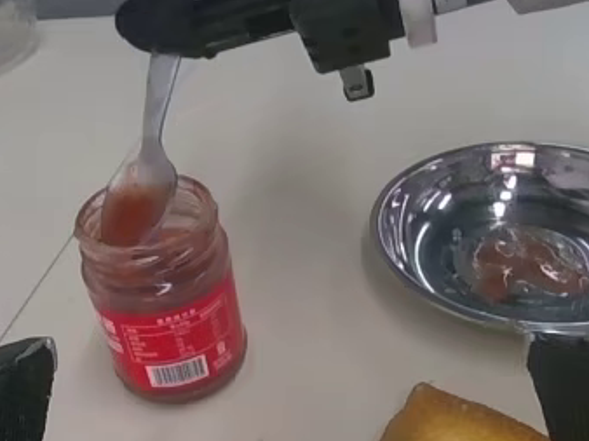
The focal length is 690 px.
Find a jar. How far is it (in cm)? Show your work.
Location: (162, 293)
Edge pixels: (95, 306), (232, 280)
Size in the image = √((232 - 95)² + (306 - 280)²) = 139 px
Real size ≈ 5.0 cm
Distance from the camera = focal length × real size / size in the image = 690 × 5.0 / 139 = 24.8 cm
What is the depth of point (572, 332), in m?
0.249
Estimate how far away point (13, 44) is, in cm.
55.6
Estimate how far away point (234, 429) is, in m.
0.260
